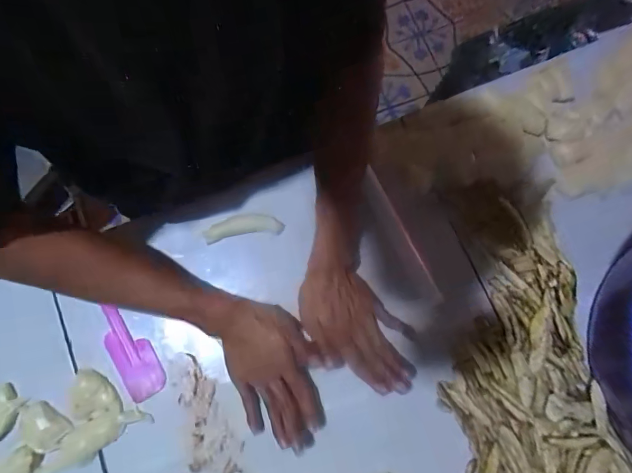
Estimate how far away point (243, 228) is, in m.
0.515
